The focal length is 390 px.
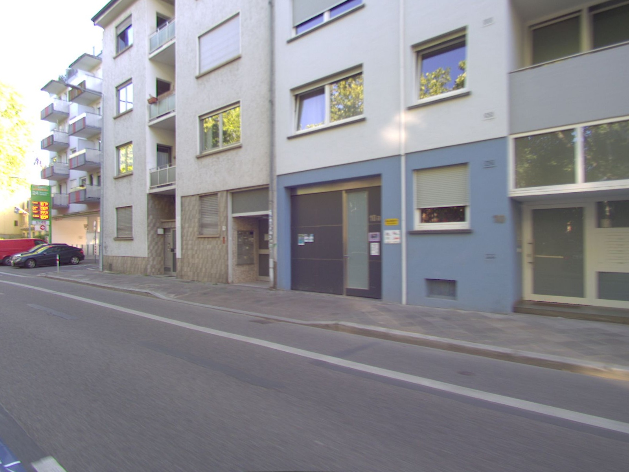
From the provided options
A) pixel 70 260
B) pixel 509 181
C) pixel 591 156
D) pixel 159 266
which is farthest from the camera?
pixel 70 260

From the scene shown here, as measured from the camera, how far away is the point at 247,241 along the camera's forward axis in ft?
44.7

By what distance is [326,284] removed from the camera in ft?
35.6

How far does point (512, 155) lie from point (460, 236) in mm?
1809

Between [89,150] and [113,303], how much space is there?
2682 centimetres

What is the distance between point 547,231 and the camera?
8.44 m

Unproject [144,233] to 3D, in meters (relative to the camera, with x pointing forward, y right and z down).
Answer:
(16.53, -7.36, -0.13)

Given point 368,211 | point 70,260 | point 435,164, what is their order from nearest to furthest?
point 435,164, point 368,211, point 70,260

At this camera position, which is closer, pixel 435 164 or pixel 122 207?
pixel 435 164

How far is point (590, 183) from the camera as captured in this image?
23.1 ft

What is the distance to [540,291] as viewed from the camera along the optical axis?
334 inches

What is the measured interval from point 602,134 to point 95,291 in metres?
14.8

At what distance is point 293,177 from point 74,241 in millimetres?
38914

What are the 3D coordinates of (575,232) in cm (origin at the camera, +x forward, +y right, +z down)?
(813, 518, -7)

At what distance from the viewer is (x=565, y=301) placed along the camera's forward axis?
322 inches

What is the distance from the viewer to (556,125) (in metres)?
7.38

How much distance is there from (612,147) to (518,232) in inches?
82.2

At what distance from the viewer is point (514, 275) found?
25.6ft

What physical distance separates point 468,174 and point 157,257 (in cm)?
1329

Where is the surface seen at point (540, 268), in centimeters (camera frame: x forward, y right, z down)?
(850, 469, 65)

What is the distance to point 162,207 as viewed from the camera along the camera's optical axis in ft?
55.6

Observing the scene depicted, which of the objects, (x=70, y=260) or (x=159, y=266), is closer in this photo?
(x=159, y=266)
